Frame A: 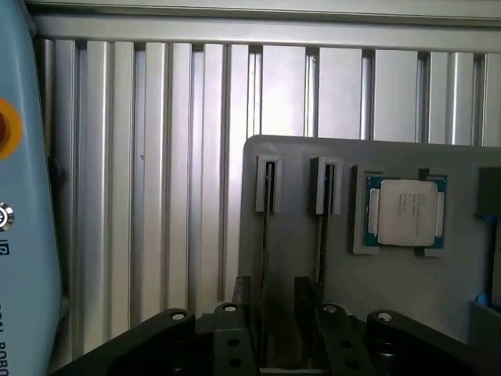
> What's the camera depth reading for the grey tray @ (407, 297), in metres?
0.210 metres
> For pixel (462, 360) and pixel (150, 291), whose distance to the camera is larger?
Pixel (150, 291)
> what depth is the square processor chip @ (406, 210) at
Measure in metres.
0.196 metres
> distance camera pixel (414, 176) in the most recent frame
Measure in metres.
0.210 metres
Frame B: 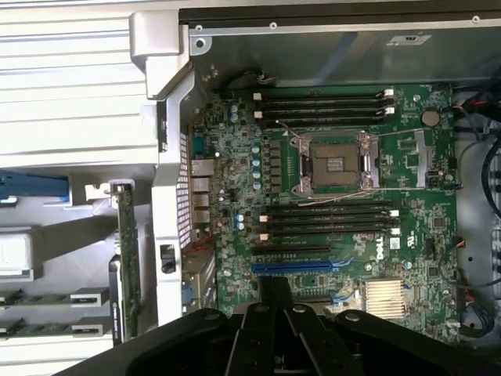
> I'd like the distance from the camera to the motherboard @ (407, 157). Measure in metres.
0.354 metres
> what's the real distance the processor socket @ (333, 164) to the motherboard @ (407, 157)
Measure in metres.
0.087 metres
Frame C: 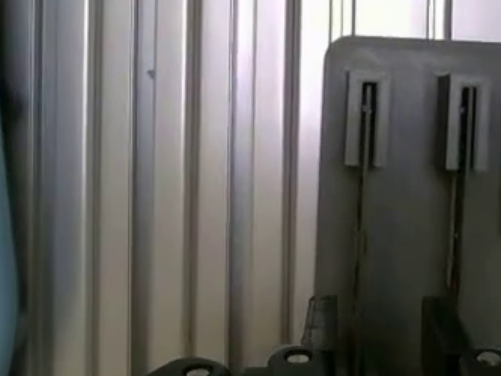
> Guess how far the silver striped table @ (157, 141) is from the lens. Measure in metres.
0.247 metres
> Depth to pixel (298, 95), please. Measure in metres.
0.239 metres
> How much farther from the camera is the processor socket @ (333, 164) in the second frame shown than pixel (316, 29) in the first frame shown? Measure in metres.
0.140 metres
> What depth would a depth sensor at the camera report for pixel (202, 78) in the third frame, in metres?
0.244 metres
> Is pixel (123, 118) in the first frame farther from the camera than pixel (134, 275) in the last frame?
No
